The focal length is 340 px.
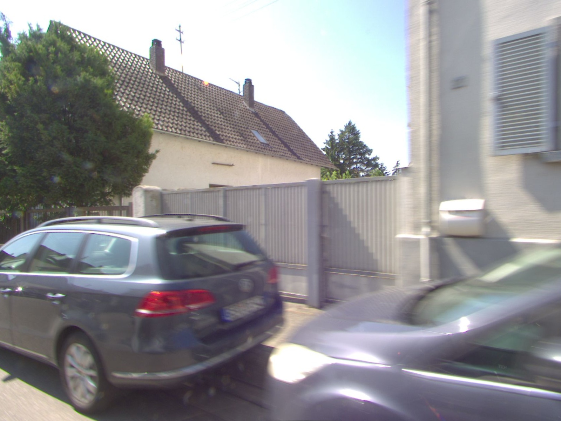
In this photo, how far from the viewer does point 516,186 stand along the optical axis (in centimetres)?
351

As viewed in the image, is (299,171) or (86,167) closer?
(86,167)

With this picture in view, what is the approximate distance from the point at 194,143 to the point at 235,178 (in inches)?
104

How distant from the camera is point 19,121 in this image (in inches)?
377

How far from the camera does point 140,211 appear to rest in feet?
24.8

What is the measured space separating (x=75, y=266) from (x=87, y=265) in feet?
0.28

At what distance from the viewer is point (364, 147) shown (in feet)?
256

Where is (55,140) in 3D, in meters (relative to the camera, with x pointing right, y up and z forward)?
(-5.66, 1.68, 9.09)

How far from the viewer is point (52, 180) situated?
9467mm

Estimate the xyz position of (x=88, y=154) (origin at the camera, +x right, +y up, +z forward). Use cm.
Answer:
(-510, 143, 956)

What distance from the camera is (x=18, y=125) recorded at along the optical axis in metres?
9.41

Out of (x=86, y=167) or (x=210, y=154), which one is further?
(x=210, y=154)

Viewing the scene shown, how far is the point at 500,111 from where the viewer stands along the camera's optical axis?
3.51 m

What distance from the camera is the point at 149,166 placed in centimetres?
1221

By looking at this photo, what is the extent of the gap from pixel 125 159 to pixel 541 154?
9.56 metres

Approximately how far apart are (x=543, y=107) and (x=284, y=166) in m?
16.8

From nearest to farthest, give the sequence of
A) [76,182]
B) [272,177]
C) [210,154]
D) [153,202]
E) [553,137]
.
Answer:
[553,137] → [153,202] → [76,182] → [210,154] → [272,177]

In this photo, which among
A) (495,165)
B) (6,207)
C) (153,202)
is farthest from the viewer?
(6,207)

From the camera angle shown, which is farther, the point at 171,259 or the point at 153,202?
the point at 153,202

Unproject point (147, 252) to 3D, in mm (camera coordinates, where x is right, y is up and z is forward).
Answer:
(-1017, -307, 2710)

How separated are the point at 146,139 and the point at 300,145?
41.1ft

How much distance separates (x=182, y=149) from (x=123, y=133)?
3214 mm

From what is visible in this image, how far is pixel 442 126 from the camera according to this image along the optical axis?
3.96 metres
